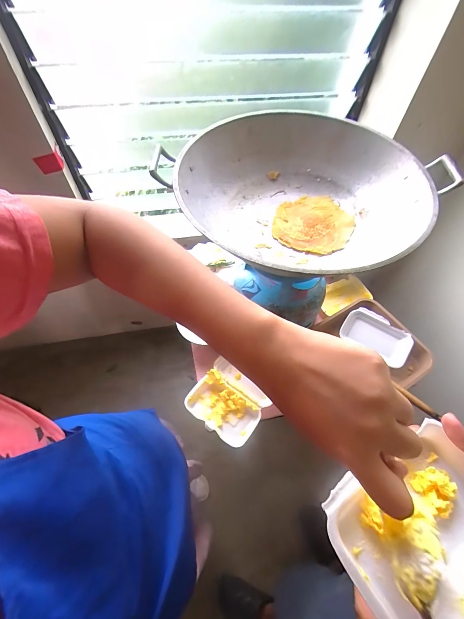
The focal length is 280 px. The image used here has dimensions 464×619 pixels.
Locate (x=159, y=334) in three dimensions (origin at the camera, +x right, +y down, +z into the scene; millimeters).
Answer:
(-383, 131, 1497)

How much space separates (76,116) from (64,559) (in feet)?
3.003

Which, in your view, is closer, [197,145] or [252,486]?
[197,145]

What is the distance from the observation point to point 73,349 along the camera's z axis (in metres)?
1.447

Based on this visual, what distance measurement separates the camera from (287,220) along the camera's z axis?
618 millimetres

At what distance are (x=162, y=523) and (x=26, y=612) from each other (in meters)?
0.361

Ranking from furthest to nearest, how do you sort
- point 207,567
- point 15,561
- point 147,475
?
point 207,567 > point 147,475 > point 15,561

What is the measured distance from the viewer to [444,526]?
0.268 meters

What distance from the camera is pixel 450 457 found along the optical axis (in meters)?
0.298

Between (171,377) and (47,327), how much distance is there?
608 mm

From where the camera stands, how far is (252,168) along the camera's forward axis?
662 millimetres

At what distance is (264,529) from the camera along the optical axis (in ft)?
3.570

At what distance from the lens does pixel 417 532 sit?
8.94 inches

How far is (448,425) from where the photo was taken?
29.0 cm

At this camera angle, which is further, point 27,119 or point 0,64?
point 27,119

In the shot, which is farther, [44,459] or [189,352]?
[189,352]

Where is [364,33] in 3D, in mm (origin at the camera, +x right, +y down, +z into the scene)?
(509, -1057, 1092)

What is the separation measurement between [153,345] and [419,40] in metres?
1.504

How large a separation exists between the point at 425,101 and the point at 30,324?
1.603 meters

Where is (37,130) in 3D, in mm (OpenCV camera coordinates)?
(-434, -401, 636)

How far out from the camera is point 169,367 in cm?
145.6

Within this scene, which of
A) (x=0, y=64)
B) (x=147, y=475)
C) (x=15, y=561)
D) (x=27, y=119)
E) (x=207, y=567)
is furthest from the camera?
(x=207, y=567)

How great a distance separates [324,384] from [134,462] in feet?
1.173
